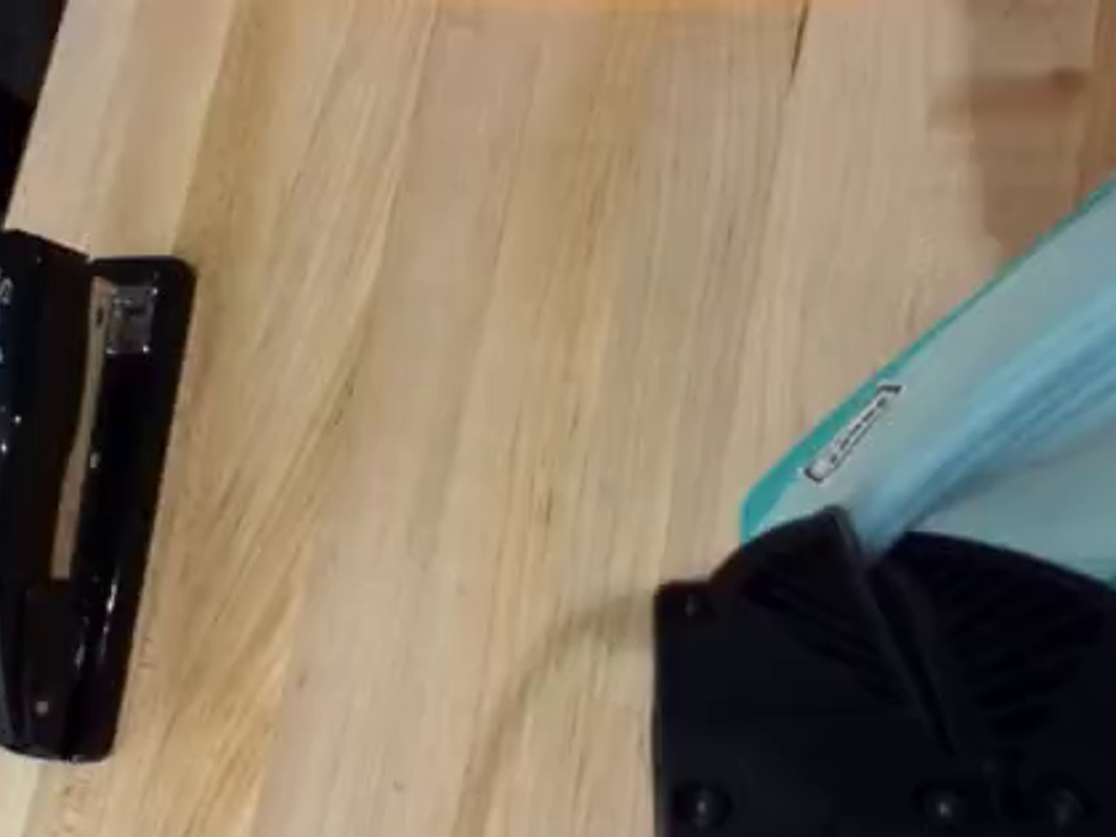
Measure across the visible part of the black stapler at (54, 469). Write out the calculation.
Real span: about 16.4 cm
Edge pixels: (6, 748), (91, 262)
Apparent span = sqrt((91 - 6)^2 + (748 - 262)^2) = 493 px
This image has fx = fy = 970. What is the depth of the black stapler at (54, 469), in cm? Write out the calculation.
Depth = focal length * real span / apparent span = 970 * 16.4 / 493 = 32.3 cm
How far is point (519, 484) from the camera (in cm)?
32.1
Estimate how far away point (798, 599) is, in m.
0.147
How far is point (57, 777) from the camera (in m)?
0.346
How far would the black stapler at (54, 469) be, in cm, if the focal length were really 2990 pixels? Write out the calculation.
Depth = focal length * real span / apparent span = 2990 * 16.4 / 493 = 99.5 cm
